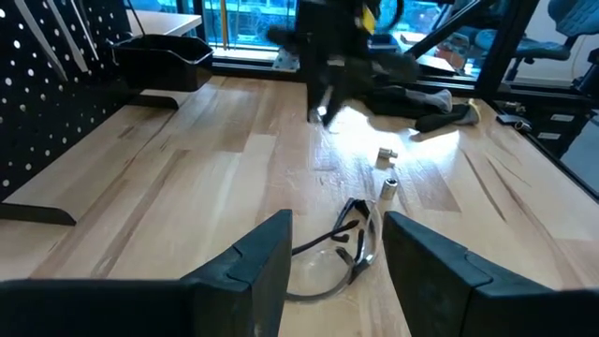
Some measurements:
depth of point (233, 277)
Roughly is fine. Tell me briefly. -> The distance from the camera to point (233, 277) is 6 centimeters.
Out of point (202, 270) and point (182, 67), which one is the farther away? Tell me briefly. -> Checking point (202, 270) against point (182, 67), the farther from the camera turns out to be point (182, 67).
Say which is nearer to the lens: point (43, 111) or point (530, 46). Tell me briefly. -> From the camera's viewpoint, the closer of point (43, 111) and point (530, 46) is point (43, 111).
